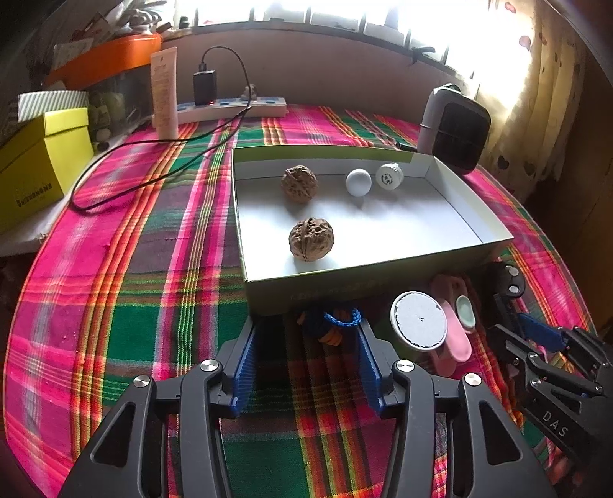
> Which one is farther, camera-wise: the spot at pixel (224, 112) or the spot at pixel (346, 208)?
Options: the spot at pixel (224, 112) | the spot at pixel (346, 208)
the spot at pixel (224, 112)
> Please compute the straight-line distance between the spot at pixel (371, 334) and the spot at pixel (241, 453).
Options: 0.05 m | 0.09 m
0.09 m
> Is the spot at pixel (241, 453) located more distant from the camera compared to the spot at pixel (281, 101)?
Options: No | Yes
No
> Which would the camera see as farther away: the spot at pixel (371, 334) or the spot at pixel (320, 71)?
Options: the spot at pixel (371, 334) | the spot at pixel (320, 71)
the spot at pixel (320, 71)
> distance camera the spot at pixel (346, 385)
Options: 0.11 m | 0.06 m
0.11 m
